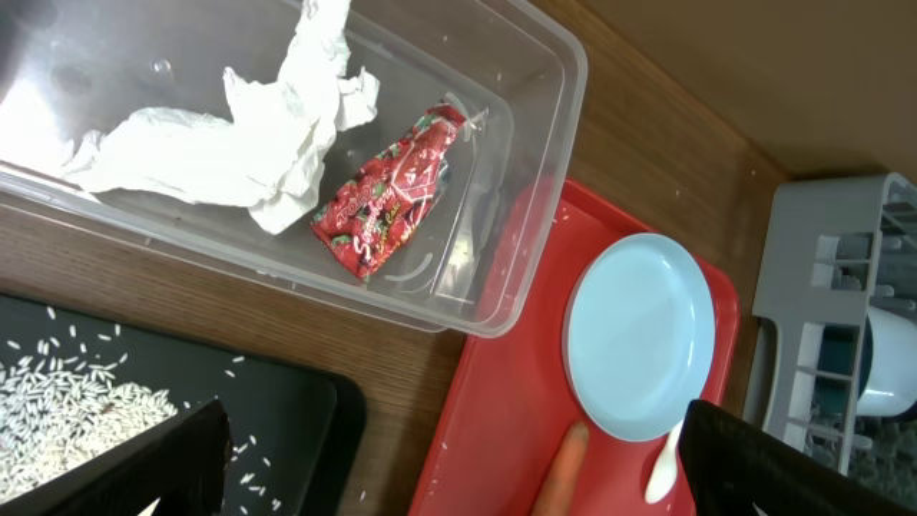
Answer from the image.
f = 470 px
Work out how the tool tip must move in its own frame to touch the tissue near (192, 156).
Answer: 0.142 meters left; 0.013 meters up; 0.175 meters forward
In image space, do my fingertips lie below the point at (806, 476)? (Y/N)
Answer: N
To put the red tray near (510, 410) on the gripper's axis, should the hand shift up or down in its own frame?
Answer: down
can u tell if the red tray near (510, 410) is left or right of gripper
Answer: right
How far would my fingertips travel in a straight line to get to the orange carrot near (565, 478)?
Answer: 0.334 meters
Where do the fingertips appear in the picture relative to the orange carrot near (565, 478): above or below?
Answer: above
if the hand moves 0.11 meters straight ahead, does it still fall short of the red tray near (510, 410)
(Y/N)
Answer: Y
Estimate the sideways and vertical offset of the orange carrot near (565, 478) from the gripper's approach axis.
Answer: 0.088 meters right; 0.258 meters down
